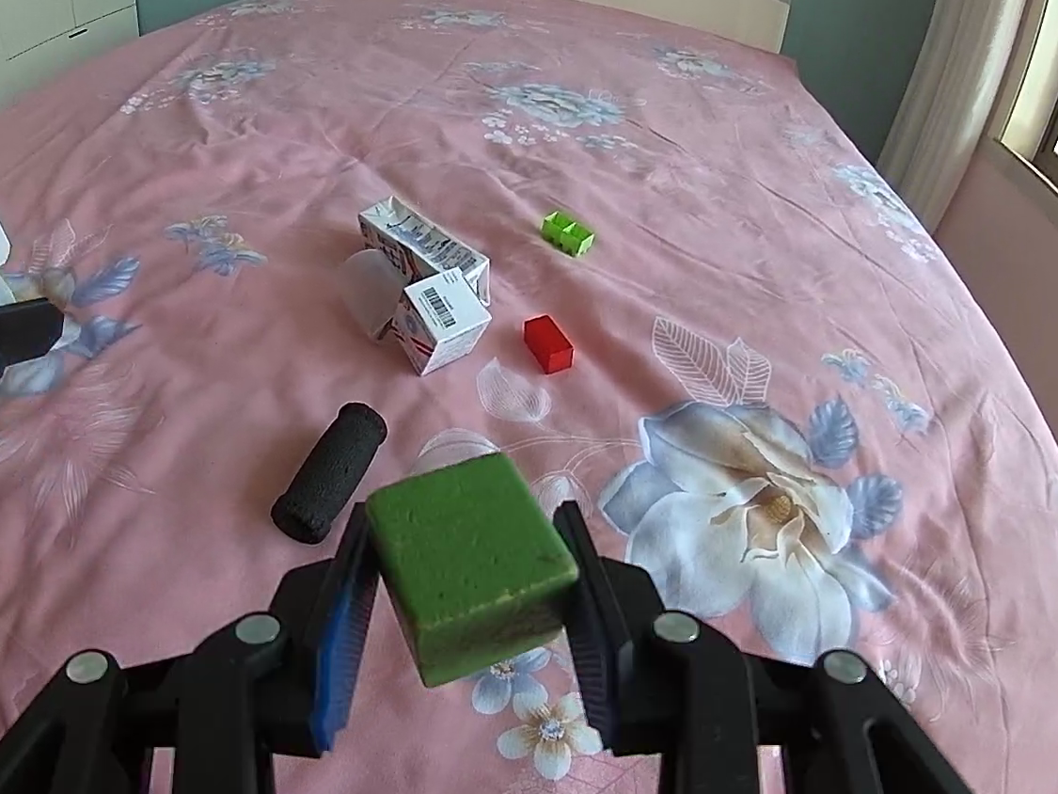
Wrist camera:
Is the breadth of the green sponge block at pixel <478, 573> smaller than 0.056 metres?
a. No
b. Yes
b

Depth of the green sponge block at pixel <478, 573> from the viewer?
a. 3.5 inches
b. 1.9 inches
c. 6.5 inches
a

